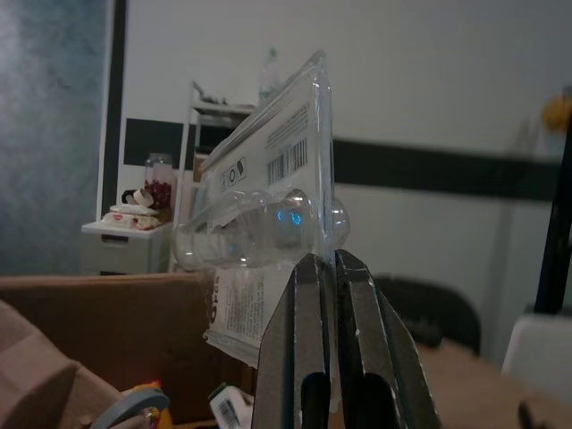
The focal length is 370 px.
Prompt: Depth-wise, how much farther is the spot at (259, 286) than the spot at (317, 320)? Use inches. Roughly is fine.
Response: 3in.

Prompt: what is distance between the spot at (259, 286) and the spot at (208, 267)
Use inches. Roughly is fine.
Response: 2in.

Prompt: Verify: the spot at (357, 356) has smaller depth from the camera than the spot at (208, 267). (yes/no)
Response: Yes.

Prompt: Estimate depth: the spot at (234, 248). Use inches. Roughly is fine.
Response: 7in.

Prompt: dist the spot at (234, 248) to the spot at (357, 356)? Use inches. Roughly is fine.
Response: 4in.

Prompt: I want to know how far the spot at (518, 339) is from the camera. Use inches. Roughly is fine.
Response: 33in.

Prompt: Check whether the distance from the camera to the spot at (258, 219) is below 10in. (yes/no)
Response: Yes.

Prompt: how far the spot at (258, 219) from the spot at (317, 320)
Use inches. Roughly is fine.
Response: 3in.

